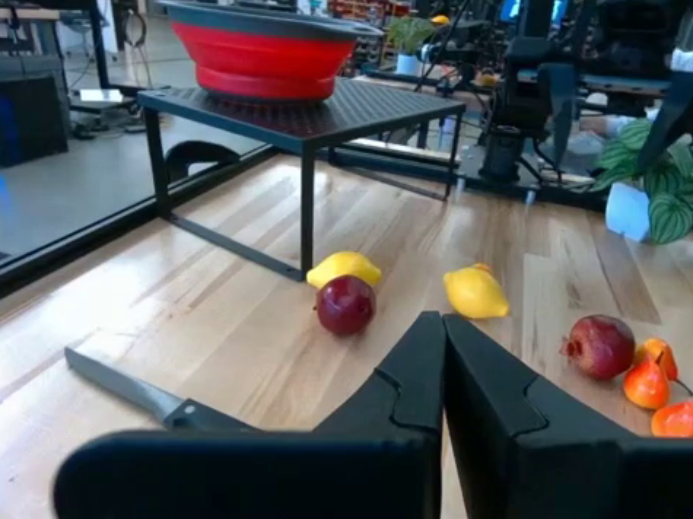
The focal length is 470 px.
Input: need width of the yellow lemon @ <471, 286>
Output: Around 0.046 m, I'd say.
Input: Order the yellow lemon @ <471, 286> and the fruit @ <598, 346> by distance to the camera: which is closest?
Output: The fruit is closest.
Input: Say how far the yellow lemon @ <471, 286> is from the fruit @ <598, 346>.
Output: Around 0.113 m.
